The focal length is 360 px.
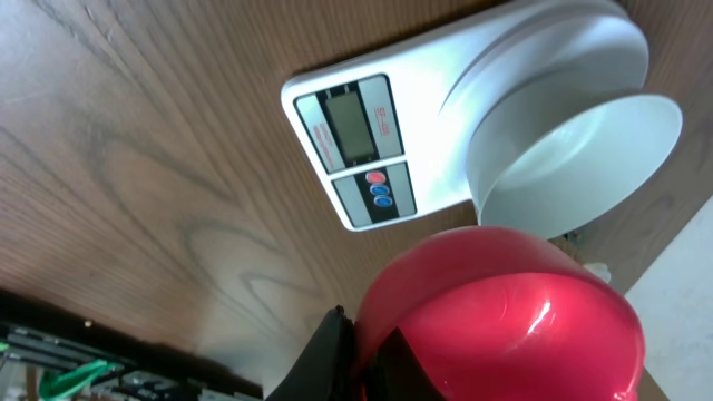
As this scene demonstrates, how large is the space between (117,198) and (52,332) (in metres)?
0.180

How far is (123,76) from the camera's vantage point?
0.603 ft

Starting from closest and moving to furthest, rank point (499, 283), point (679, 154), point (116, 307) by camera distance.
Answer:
point (499, 283)
point (116, 307)
point (679, 154)

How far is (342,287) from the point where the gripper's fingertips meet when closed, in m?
0.330

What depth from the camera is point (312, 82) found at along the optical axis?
0.196 m

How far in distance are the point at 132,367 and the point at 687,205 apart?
2.393 feet

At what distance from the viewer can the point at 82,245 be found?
0.877ft

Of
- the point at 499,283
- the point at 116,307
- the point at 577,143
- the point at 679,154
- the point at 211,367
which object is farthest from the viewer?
the point at 211,367

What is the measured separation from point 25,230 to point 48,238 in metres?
0.015

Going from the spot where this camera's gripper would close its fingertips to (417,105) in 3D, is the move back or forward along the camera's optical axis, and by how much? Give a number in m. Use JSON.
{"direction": "forward", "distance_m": 0.121}

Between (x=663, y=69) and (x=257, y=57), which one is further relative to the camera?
(x=663, y=69)

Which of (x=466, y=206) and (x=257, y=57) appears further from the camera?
(x=466, y=206)

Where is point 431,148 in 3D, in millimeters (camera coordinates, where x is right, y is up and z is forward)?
(49, 36, 248)

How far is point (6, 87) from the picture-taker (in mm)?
175

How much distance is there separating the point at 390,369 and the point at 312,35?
177 millimetres

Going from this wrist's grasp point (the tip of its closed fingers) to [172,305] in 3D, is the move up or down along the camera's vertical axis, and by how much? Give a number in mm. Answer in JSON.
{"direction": "down", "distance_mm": 71}

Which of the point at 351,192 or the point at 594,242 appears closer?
the point at 351,192

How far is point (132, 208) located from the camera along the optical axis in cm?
25.2

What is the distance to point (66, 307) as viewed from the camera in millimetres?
320

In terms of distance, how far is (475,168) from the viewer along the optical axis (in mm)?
217

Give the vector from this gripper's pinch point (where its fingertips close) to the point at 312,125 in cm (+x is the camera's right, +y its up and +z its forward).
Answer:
(-2.7, 7.9, 12.2)

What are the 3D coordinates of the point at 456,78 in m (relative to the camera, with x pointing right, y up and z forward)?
(0.056, 0.070, 0.207)

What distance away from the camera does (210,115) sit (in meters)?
0.212

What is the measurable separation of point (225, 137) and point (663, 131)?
0.831 feet

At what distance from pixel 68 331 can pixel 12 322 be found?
0.046m

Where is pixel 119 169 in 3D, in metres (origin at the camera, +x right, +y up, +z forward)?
(-0.150, 0.019, 0.225)

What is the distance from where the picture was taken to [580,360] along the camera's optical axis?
103mm
